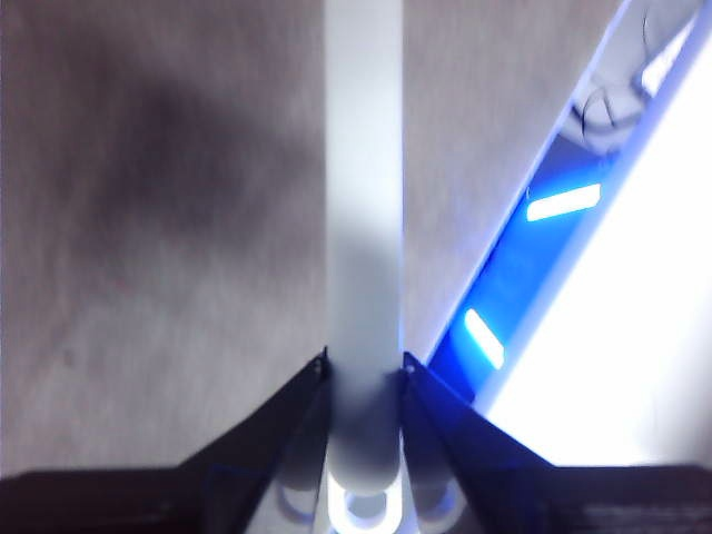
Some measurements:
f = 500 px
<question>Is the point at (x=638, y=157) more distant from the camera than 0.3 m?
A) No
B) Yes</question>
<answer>A</answer>
